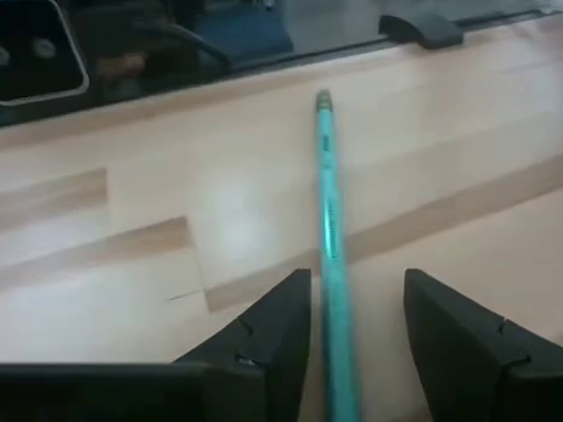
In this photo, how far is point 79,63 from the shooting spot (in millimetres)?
194

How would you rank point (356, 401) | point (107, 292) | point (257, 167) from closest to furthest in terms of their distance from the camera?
point (356, 401), point (107, 292), point (257, 167)

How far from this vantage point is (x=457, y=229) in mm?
124

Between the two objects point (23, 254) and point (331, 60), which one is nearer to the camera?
point (23, 254)

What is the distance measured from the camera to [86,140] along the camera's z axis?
182mm

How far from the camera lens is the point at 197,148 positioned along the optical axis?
17.0cm

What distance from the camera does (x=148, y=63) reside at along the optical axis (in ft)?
0.699

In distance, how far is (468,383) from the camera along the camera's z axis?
0.066 m

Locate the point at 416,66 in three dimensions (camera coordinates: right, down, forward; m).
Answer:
(0.074, -0.079, 0.209)

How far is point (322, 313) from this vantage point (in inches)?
4.18

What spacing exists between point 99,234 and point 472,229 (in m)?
0.125

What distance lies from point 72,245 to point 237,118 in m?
0.088

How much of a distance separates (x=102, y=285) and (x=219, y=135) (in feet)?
0.265

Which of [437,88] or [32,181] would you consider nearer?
[32,181]

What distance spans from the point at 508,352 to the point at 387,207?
0.259 feet

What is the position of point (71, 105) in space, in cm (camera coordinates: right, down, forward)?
(-10.2, -5.2, 20.4)

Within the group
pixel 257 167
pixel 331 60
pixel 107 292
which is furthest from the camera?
pixel 331 60

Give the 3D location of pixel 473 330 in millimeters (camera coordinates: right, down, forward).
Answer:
(34, 21, 67)

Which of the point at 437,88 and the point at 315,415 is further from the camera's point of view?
the point at 437,88

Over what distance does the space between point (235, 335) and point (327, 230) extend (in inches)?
2.40

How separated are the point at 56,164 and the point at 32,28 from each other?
0.062 m

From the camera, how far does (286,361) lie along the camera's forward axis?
7.0cm

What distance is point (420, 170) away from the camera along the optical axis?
0.480 ft
